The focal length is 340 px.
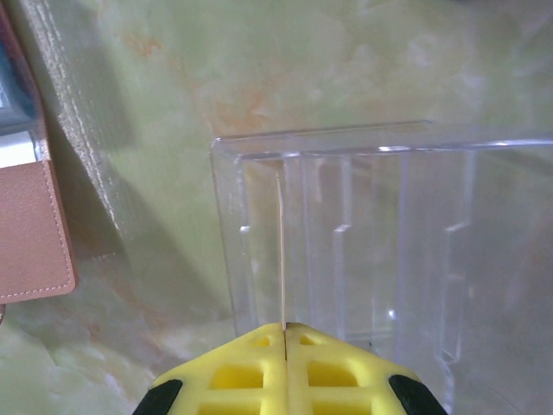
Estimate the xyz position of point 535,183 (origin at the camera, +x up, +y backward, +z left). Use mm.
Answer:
(11, -151, -116)

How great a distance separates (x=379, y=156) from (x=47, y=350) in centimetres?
20.2

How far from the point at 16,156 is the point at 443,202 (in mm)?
189

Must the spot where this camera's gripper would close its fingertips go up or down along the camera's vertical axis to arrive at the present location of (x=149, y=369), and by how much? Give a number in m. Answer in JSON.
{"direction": "down", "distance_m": 0.053}

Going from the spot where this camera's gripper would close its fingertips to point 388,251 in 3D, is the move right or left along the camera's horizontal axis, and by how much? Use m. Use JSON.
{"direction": "right", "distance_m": 0.051}

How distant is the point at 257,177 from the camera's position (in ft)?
0.496

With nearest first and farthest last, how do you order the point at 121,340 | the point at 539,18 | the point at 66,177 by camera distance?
the point at 539,18, the point at 66,177, the point at 121,340

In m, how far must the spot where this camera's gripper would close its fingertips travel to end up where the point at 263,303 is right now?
0.079

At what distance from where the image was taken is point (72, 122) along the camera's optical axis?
0.480 ft

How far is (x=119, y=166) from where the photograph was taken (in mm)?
152

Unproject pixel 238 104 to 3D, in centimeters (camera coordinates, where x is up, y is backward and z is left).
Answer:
(4.4, -14.3, 1.7)

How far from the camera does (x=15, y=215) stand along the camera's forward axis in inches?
5.69

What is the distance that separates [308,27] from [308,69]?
0.016 meters

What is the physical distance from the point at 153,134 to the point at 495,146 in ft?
0.494

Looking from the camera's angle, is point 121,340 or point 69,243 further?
point 121,340

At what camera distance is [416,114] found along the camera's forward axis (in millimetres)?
143

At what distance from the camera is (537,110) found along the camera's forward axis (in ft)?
0.465

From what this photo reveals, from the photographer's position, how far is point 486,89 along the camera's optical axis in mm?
139

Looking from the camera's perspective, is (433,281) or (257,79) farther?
(433,281)

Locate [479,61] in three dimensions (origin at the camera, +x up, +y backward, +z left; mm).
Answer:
(60, -136, -82)

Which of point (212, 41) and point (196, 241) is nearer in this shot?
point (212, 41)

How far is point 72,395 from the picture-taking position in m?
0.192

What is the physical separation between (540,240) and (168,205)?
177 mm

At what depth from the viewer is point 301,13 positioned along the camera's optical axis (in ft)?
0.434

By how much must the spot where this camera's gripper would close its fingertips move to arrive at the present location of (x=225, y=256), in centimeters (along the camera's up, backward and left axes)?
(1.3, -7.1, 2.8)

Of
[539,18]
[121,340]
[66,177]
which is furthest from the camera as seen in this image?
[121,340]

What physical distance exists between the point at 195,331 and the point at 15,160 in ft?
0.378
